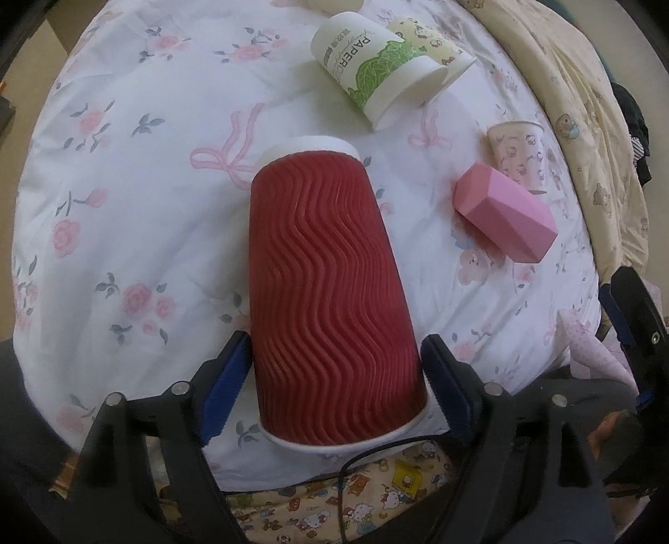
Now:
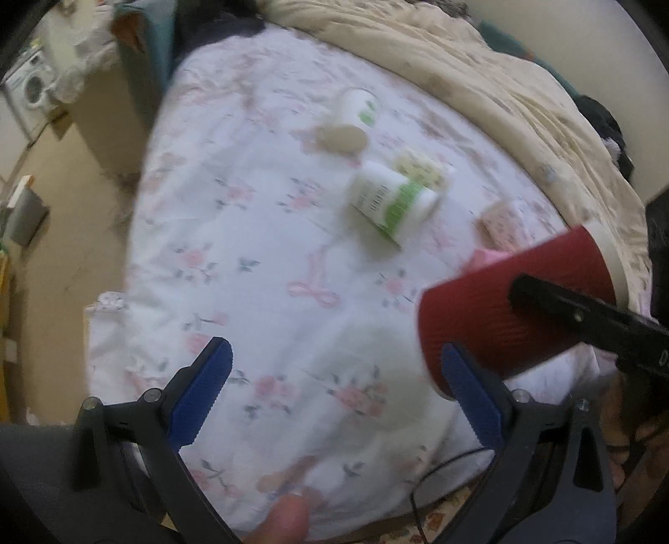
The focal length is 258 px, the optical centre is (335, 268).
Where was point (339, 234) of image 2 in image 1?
[288, 93]
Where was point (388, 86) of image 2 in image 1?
out of view
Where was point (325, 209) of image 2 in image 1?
[278, 62]
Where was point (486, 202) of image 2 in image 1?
[498, 121]
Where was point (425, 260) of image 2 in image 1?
[405, 154]
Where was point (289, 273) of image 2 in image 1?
[200, 134]
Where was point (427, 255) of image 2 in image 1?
[409, 149]
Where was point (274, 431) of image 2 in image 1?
[147, 364]
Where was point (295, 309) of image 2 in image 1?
[194, 186]
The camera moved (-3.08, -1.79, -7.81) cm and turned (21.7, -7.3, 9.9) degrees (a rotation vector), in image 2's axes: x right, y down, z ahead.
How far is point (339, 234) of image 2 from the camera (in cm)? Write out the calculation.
Same point in image 1: (288, 93)
Lens distortion: too large to triangulate
Depth by eye ≈ 26.3 cm
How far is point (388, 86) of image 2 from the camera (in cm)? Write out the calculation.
Same point in image 1: out of view, so can't triangulate
Depth by eye ≈ 42.6 cm
